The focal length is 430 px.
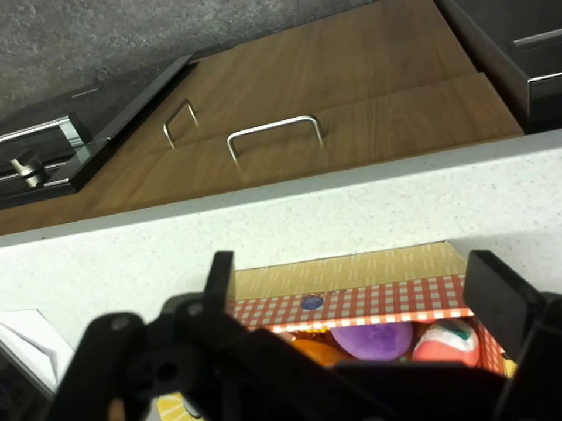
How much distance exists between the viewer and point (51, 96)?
132.7cm

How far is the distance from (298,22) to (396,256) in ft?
2.941

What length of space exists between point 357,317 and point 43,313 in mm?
426

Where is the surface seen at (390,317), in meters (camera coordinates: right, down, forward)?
(0.076, 0.075, 0.303)

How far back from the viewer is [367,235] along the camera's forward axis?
0.391 m

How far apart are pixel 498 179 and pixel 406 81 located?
23.5 centimetres

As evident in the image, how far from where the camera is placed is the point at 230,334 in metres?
0.100

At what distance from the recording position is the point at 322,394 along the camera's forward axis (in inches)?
3.05

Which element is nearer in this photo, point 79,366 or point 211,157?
point 79,366

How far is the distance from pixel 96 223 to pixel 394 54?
47.3 cm

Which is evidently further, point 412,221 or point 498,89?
point 498,89

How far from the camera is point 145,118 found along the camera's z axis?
30.82 inches

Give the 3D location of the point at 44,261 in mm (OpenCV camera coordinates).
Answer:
(-268, 58, 478)

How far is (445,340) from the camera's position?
0.329 metres

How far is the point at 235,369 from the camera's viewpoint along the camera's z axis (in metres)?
0.091

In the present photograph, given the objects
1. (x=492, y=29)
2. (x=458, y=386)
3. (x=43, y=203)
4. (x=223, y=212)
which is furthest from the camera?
(x=43, y=203)

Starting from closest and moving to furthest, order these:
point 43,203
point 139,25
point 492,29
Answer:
point 492,29 < point 43,203 < point 139,25

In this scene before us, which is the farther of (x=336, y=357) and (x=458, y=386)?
(x=336, y=357)

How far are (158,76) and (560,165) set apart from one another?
82.3 centimetres

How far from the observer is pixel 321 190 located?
14.68 inches

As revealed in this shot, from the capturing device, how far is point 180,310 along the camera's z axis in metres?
0.114

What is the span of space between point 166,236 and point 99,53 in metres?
1.012

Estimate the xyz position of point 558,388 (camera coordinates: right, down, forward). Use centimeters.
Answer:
(5.1, 3.3, 8.1)
